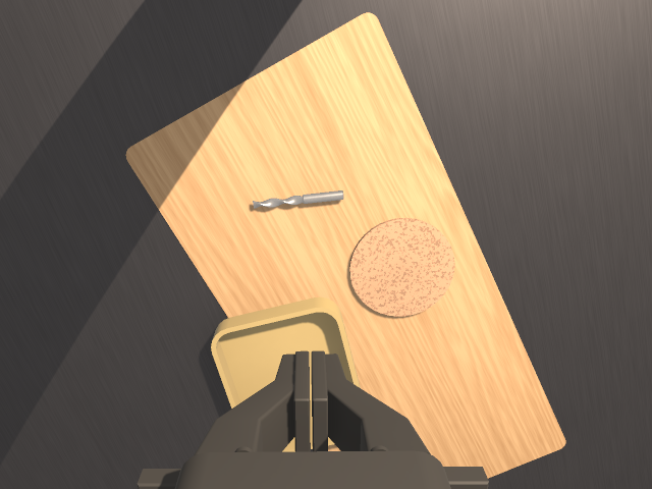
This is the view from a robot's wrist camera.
Q: Please report the distance between the lens and the tray @ x=275, y=335. Round it. Use a full sentence.
A: The camera sees the tray @ x=275, y=335 at a depth of 18 inches.
Q: how far away is the coaster @ x=401, y=267 from the camera in this shot
Round it. Use a full sentence.
A: The coaster @ x=401, y=267 is at a depth of 18 inches.
Q: Work out how far the tray @ x=275, y=335 is from the coaster @ x=401, y=267. Round it. Use a full sentence.
A: Measured in 3D, the distance from the tray @ x=275, y=335 to the coaster @ x=401, y=267 is 5 inches.
Q: Has the spot at pixel x=560, y=439 got more than 10 inches of space between it and the camera? Reply YES or NO.
A: YES
